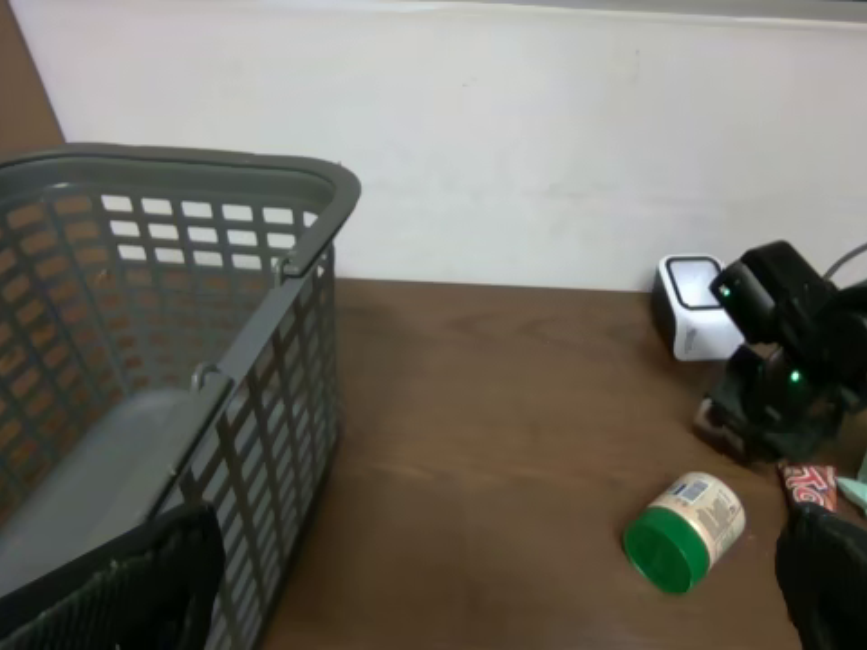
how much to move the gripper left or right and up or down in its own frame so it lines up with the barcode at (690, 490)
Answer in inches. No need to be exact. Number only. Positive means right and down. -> [6, 10]
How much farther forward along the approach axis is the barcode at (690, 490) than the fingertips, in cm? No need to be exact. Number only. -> 30
